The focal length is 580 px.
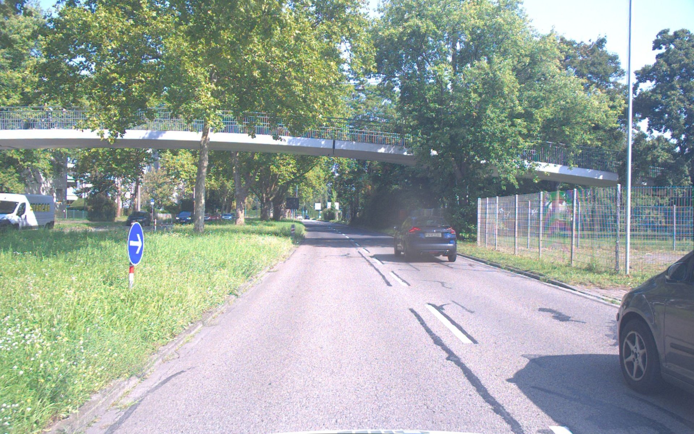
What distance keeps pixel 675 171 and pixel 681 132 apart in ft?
6.78

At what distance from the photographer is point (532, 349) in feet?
22.4

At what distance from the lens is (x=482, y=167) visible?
2889 cm

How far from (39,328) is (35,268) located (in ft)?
18.7

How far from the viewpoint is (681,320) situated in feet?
15.1

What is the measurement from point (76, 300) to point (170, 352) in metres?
1.20

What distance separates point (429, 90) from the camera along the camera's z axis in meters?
27.7

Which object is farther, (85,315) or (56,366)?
(85,315)

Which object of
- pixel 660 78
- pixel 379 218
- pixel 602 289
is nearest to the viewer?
pixel 602 289

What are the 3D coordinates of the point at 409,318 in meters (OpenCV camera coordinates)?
(0.88, 1.53, 8.99)

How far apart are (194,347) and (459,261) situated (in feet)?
45.4

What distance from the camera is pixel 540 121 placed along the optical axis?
1031 inches

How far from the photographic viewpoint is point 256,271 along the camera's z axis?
543 inches

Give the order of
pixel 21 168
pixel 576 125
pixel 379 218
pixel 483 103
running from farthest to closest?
1. pixel 379 218
2. pixel 21 168
3. pixel 576 125
4. pixel 483 103

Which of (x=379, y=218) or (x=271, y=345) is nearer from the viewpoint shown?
(x=271, y=345)

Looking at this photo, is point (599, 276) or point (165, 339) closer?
point (165, 339)

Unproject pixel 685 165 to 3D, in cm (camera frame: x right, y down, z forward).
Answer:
(1784, -248, 3128)

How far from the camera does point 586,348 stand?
6.91 meters

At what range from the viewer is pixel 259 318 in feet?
29.5

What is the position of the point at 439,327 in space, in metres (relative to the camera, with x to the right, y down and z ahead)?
(1.23, 1.54, 8.25)

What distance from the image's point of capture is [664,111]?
34.5 metres

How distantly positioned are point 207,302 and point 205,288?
1056 millimetres

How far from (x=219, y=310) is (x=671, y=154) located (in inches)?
1136
